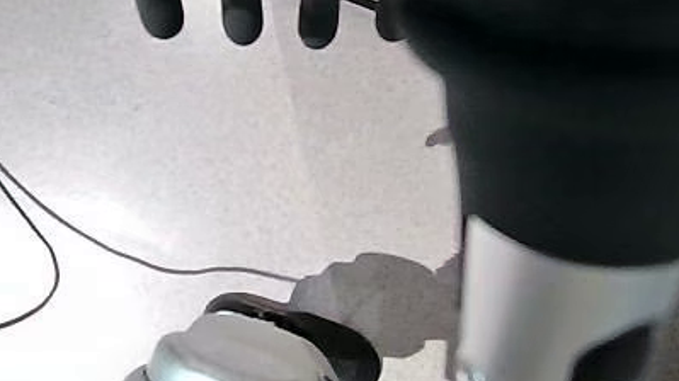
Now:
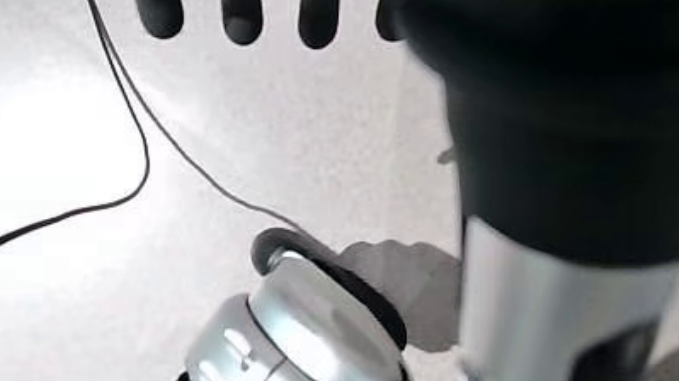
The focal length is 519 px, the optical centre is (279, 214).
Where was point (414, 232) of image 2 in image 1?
[353, 251]
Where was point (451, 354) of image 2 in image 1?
[424, 357]
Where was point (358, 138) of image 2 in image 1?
[272, 182]
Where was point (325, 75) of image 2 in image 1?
[223, 132]
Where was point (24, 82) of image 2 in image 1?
out of view
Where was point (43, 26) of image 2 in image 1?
out of view
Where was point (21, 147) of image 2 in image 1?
out of view
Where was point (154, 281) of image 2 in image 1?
out of view
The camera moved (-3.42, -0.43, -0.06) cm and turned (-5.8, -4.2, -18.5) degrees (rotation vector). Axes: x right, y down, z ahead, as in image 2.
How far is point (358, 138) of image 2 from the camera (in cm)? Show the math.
Match in image 1: (272, 182)
Lens distortion: small
With the camera's turn undone = (272, 182) rotated by (5.8, 4.2, 18.5) degrees = (329, 135)
Parallax in x = 329 − 358 = -29 px
Pixels from centre = 329 − 279 = 50 px
Depth = (focal length × move right − pixels from centre × move ahead) ÷ parallax = (519 × (-3.42) − 50 × (-0.06)) ÷ (-29) = (-1774.98 − (-3)) ÷ (-29) = -1771.98 ÷ (-29) = 61.1 cm
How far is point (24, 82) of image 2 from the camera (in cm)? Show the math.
Match in image 1: out of view, so can't triangulate
Depth by eye ≈ 60.9 cm
